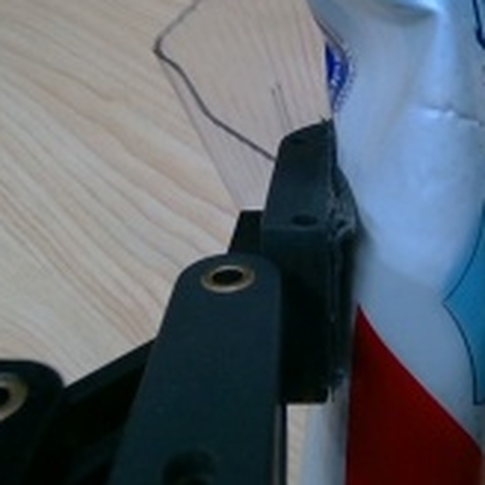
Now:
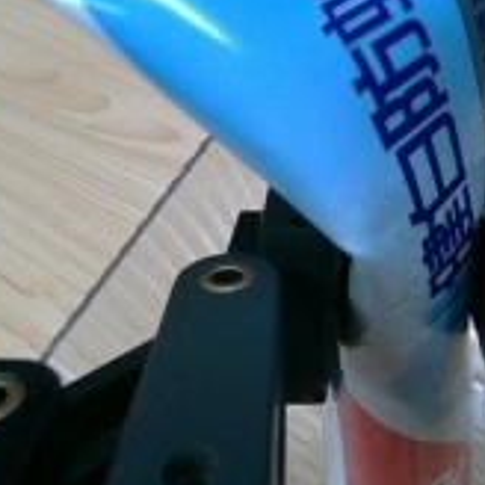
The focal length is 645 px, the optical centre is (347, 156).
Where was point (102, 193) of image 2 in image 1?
hidden
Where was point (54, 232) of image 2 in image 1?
[131, 60]
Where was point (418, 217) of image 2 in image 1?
moved
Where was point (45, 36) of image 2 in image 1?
out of view
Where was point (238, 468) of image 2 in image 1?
on the gripper
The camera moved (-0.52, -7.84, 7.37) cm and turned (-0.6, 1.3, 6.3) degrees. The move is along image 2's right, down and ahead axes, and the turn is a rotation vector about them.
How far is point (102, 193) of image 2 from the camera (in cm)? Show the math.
In image 1: hidden, so can't triangulate
Depth ≈ 29.8 cm
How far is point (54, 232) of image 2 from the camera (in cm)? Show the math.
In image 1: (131, 60)
Lens distortion: small
Corrected for the turn = (131, 60) rotated by (0.6, -1.3, -6.3) degrees = (105, 78)
Shift in y = 78 − 232 = -154 px
Pixels from centre = 78 − 156 = -78 px
Depth = (focal length × move down − pixels from centre × move ahead) / shift = (645 × (-7.84) − (-78) × 7.37) / (-154) = (-5056.8 − (-574.86)) / (-154) = -4481.94 / (-154) = 29.1 cm
